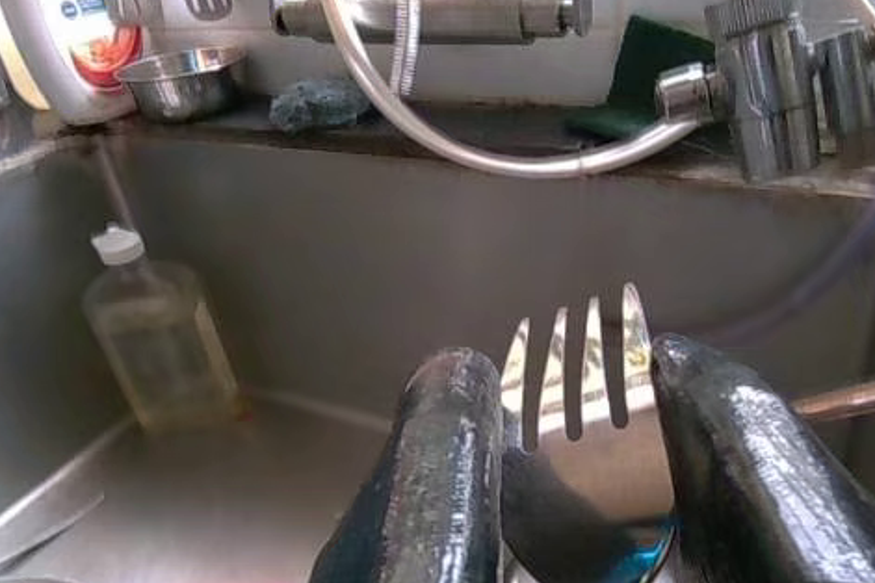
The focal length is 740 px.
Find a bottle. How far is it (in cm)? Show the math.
Position in the image: (145, 305)
Edge pixels: (108, 227), (203, 425)
Size in the image = √((203 - 108)² + (425 - 227)²) = 220 px
Real size ≈ 17.0 cm
Distance from the camera = focal length · real size / size in the image = 740 · 17.0 / 220 = 57.2 cm
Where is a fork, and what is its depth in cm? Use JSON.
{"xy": [587, 500], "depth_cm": 9.4}
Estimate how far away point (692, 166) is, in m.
0.359
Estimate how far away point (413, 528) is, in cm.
6.2
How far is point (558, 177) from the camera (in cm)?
37.7
